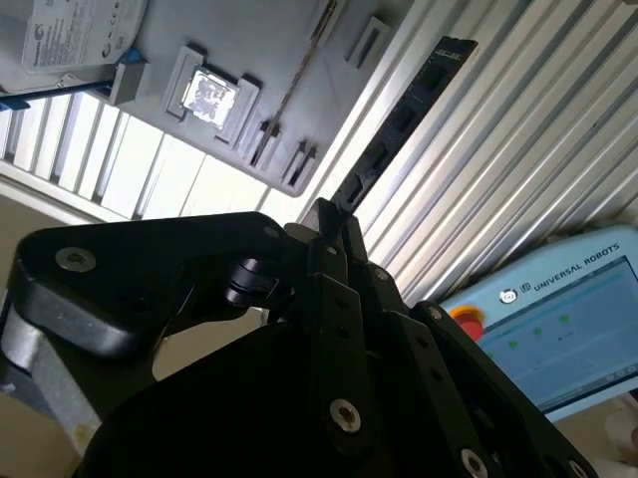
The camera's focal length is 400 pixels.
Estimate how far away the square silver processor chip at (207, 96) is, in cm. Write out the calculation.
Physical size ≈ 3.5 cm
Opposite edges: (188, 87), (230, 108)
Apparent size = √((230 - 188)² + (108 - 87)²) = 47 px
Depth = focal length × physical size / apparent size = 400 × 3.5 / 47 = 29.8 cm
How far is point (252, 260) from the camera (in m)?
0.10
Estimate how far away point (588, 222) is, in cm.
37.7
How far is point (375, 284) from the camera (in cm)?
11.6
